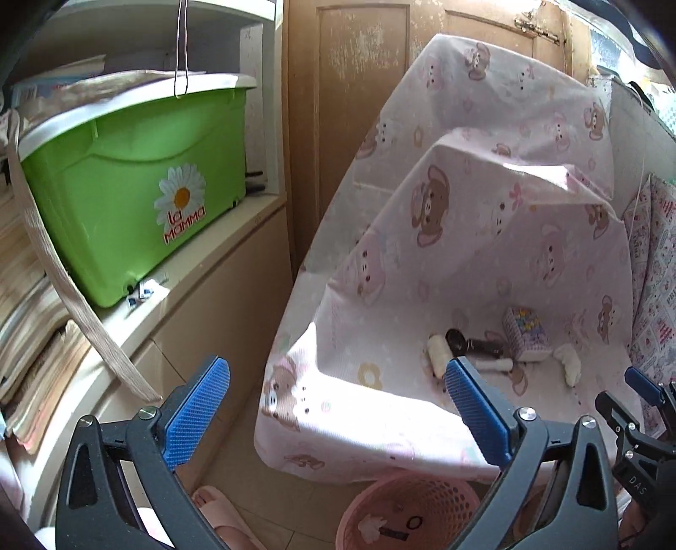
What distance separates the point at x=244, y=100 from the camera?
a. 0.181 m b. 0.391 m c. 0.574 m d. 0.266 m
b
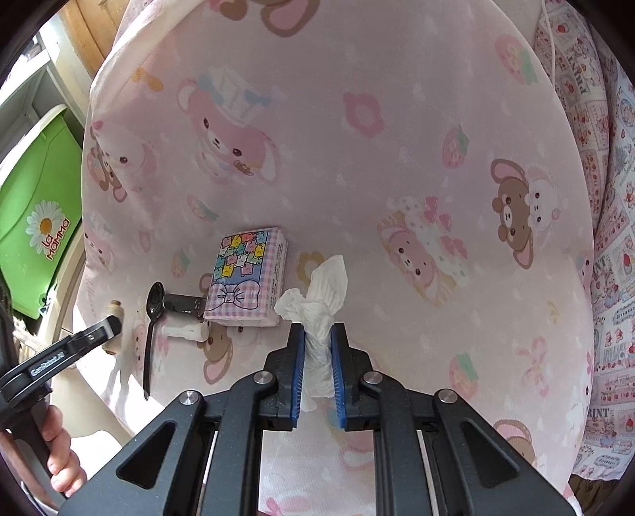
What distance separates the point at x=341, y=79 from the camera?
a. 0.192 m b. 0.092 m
b
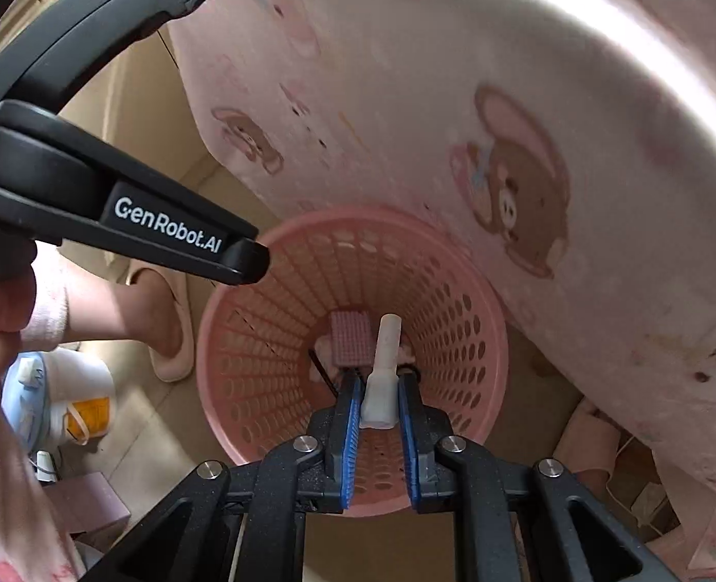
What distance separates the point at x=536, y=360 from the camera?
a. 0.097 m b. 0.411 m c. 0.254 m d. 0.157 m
b
